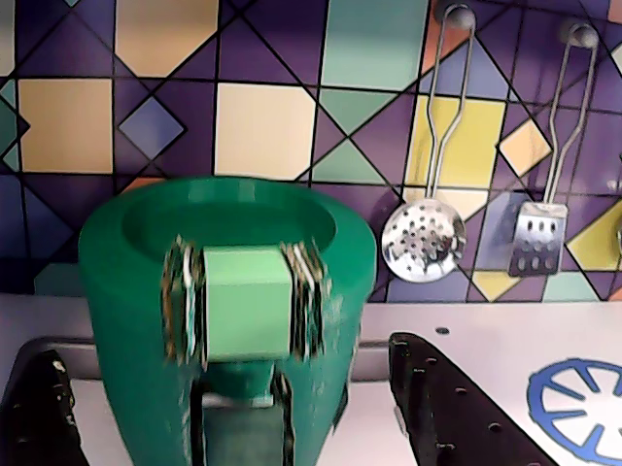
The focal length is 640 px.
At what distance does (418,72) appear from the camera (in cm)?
32.5

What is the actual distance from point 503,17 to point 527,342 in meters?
0.191

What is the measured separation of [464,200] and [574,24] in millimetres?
115

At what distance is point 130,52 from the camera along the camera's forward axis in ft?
0.954

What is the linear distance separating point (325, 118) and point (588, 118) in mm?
159

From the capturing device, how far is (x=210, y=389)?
0.488ft

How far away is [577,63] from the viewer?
347 mm

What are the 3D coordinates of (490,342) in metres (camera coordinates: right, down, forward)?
(0.094, 0.067, 0.378)

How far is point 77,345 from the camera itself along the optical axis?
0.303 m

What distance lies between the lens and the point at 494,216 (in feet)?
1.249

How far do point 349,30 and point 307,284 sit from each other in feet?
0.681

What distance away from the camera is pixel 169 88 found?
11.88 inches

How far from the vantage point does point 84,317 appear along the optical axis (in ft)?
1.091

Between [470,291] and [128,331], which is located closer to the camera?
[128,331]

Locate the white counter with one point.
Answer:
[486,340]

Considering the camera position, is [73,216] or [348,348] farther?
[73,216]

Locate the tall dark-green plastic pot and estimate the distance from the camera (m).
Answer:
(136, 330), 0.168 m

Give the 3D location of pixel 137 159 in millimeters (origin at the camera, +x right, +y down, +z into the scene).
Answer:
(-97, -35, 314)
